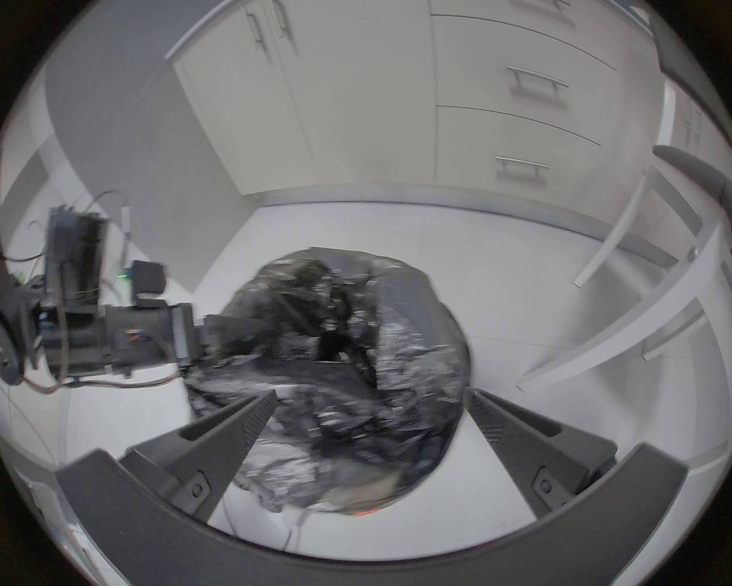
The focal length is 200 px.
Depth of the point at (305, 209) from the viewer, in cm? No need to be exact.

Roughly 75 centimeters.

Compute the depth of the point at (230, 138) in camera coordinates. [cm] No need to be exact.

Roughly 49 centimeters.

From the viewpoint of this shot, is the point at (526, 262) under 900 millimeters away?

Yes.

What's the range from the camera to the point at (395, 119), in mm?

Roughly 395 millimeters.

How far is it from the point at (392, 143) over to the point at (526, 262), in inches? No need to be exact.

Roughly 20 inches.

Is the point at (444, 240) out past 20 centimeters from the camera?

Yes.

